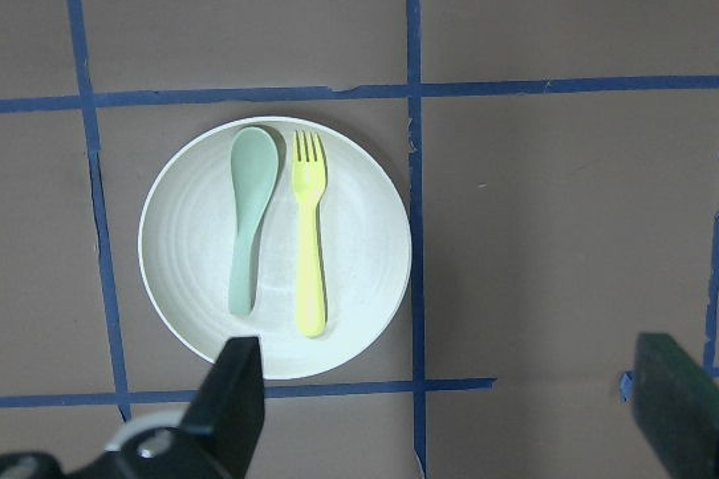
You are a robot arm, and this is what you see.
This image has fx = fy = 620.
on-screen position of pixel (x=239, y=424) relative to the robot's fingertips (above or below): below
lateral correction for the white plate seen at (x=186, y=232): left
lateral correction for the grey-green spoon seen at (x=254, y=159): left
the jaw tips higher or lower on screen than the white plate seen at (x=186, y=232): lower
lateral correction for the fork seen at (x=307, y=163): left
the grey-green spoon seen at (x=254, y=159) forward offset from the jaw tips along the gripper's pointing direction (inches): 11.6
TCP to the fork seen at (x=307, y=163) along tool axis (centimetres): 30.3
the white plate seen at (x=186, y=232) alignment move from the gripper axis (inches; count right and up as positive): (-7.1, -1.9)
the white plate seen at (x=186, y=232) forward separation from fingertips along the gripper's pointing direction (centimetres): 30.1
